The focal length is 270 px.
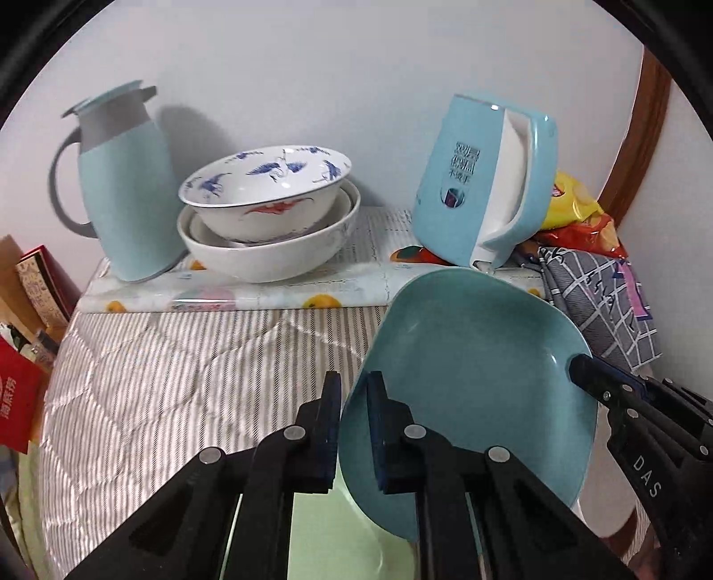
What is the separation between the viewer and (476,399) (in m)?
0.139

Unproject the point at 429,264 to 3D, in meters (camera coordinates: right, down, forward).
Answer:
(0.089, -0.053, 0.307)

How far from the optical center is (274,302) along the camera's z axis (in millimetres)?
253

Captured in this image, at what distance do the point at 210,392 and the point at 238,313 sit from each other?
8.6cm

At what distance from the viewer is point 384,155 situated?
0.339 m

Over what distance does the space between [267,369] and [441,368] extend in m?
0.150

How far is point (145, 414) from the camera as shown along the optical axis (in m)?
0.184

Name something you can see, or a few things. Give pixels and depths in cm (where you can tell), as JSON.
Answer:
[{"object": "pale green plate", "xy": [339, 531], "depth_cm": 14.3}, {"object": "light blue thermos jug", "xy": [125, 187]}, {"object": "striped quilted cover", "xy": [178, 379], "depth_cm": 21.1}, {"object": "fruit-print mat", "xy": [276, 290], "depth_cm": 25.6}]

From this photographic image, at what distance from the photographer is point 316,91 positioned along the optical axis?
257mm

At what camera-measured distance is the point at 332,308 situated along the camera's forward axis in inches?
10.64

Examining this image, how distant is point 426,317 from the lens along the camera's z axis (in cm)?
15.0

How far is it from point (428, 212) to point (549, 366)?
0.221 metres

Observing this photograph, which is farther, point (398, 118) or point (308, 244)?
point (398, 118)

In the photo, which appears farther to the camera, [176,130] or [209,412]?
[176,130]

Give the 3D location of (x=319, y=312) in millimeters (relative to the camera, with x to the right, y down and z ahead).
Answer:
(-32, 2, 267)

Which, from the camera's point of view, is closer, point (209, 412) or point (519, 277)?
point (209, 412)

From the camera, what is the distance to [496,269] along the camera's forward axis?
299 mm

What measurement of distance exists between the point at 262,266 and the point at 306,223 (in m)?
0.055
